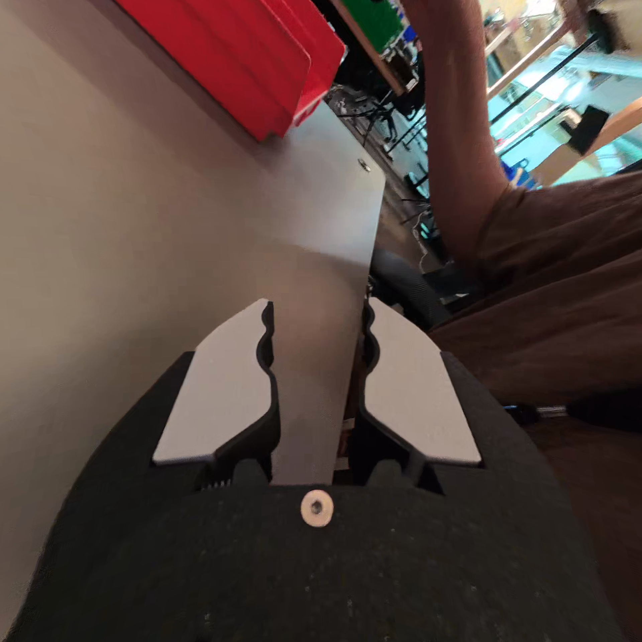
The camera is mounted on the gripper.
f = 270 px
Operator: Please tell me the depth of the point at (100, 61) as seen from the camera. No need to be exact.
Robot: about 22 centimeters
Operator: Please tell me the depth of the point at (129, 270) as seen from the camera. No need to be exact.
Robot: about 17 centimeters
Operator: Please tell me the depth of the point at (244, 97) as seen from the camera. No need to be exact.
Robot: about 29 centimeters
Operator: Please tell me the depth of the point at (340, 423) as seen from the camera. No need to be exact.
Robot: about 23 centimeters
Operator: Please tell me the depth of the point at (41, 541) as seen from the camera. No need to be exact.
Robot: about 10 centimeters
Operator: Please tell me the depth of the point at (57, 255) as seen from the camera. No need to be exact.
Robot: about 15 centimeters
